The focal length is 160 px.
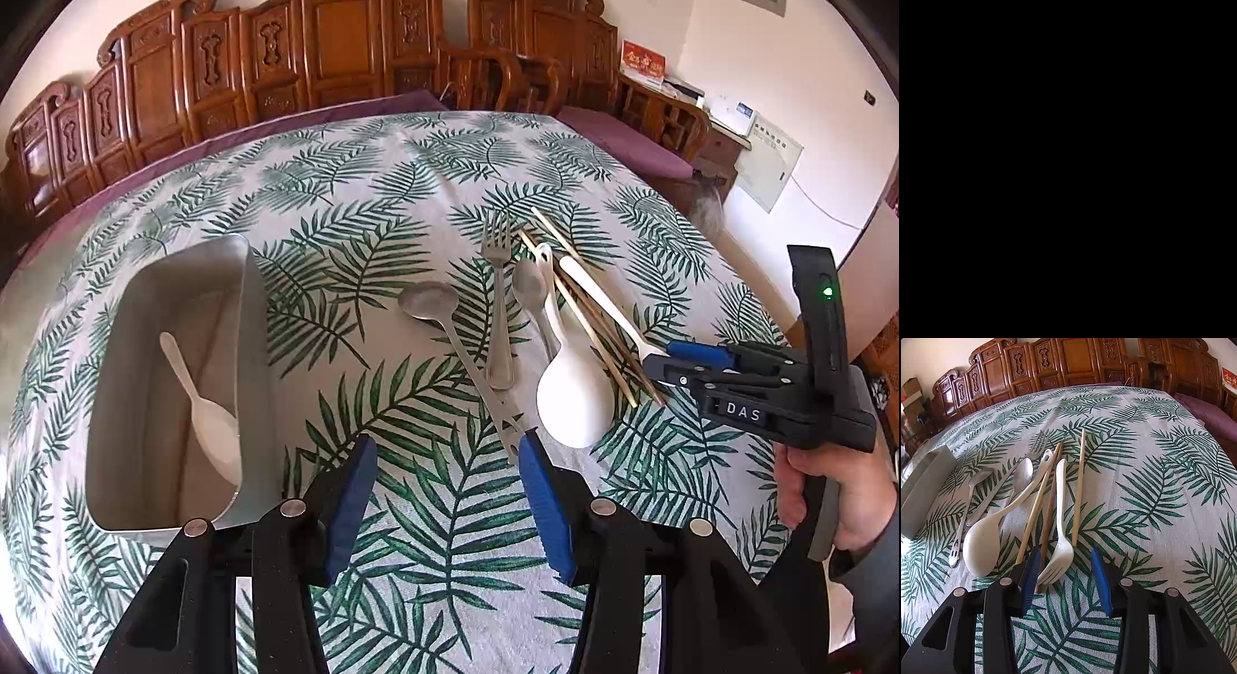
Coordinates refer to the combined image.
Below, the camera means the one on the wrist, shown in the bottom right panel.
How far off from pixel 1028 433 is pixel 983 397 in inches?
54.25

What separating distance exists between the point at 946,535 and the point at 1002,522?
10.0cm

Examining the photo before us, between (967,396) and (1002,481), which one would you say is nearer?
(1002,481)

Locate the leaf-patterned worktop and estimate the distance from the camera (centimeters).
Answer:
(1157,493), 15.4 centimeters

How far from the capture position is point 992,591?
2.57 inches

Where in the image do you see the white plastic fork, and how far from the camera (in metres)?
(1060, 537), 0.137 metres

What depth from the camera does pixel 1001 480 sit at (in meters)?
0.207

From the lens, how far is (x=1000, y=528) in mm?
161

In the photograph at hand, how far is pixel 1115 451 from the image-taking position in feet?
0.667

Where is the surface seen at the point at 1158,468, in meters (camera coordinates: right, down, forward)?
(0.113, -0.049, 0.175)

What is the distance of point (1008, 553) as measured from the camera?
0.466ft

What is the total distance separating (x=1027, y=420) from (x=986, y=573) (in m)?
0.332

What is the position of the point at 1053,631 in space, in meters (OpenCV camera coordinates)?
(-0.011, 0.098, 0.095)

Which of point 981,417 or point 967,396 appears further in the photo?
point 967,396

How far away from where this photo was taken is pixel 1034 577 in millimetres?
94

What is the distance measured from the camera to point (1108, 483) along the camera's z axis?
172mm

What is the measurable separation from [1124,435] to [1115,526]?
0.161 meters

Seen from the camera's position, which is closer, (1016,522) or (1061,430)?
(1016,522)

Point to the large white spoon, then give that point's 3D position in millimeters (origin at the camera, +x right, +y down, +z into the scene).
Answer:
(981, 545), at (-80, 35, 127)

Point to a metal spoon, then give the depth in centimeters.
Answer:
(1021,474), 19.4 centimeters

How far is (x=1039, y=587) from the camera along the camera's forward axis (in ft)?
0.390
